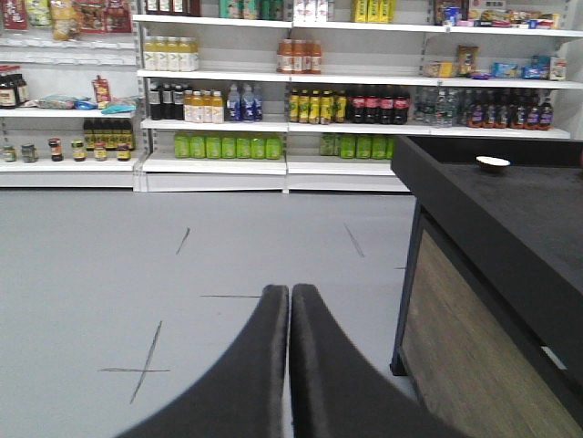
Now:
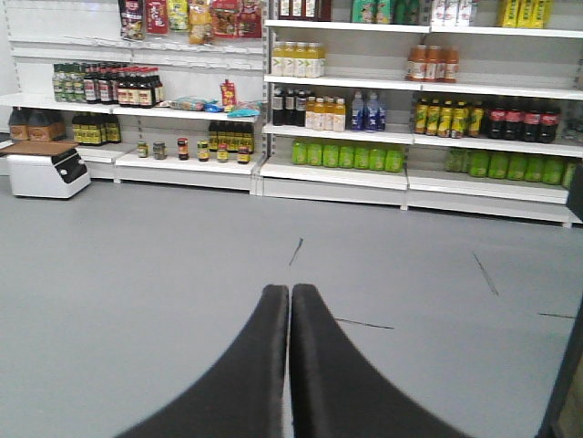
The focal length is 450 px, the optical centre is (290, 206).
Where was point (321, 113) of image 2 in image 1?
[199, 106]
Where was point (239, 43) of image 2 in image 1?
[108, 38]
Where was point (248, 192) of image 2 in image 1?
[131, 189]
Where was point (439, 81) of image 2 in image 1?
[306, 73]
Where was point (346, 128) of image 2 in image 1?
[225, 119]
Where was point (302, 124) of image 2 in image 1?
[182, 118]
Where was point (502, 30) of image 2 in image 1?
[355, 25]
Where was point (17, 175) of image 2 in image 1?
out of view
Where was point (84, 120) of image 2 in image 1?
out of view
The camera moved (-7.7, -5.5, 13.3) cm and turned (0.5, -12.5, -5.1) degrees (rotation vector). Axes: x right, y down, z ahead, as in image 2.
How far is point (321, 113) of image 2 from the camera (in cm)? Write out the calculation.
Same point in image 1: (199, 106)
Lens distortion: small
Without the rotation = (199, 106) rotated by (-0.5, 12.5, 5.1) degrees = (307, 109)
Disparity in x = 307 - 321 = -14 px
Pixels from centre = 307 - 290 = 17 px
Depth = (focal length · move right - pixels from centre · move ahead) / disparity = (450 · (-7.7) - 17 · 13.3) / (-14) = (-3465 - 226.1) / (-14) = -3691.1 / (-14) = 263.6 cm
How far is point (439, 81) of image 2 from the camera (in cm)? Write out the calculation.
Same point in image 1: (306, 73)
Lens distortion: small
Without the rotation = (306, 73) rotated by (-0.5, 12.5, 5.1) degrees = (419, 79)
Disparity in x = 419 - 439 = -20 px
Pixels from centre = 419 - 290 = 129 px
Depth = (focal length · move right - pixels from centre · move ahead) / disparity = (450 · (-7.7) - 129 · 13.3) / (-20) = (-3465 - 1715.7) / (-20) = -5180.7 / (-20) = 259.0 cm
